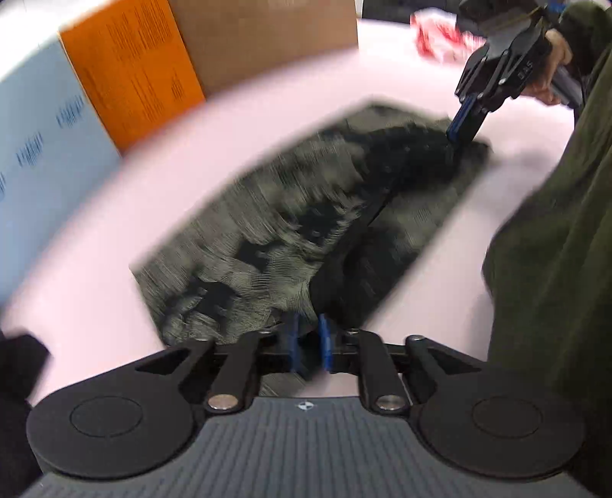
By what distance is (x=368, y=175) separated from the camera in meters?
0.270

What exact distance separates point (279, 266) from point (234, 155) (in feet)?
0.644

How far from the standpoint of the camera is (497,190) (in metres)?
0.242

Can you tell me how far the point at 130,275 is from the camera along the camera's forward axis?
0.254 meters

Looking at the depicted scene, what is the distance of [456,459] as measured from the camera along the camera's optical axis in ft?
0.133

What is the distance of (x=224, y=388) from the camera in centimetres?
6.6

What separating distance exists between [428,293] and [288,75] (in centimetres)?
52.5

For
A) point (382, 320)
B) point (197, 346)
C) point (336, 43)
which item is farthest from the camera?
point (336, 43)

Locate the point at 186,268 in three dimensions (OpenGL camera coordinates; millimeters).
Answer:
(-107, -13, -237)

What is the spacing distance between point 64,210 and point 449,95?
0.671 m

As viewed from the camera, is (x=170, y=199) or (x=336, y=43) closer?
(x=170, y=199)

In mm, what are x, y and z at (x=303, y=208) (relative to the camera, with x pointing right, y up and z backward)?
(-4, 40, -260)

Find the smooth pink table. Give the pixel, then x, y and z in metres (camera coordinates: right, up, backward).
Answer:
(96, 299), at (-0.227, -0.049, -0.243)

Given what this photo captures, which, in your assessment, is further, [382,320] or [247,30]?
[247,30]

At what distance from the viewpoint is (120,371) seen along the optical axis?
0.208 feet

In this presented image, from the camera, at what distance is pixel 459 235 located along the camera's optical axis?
22.0 cm

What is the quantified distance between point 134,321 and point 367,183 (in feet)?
0.829

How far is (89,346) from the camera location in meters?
0.208
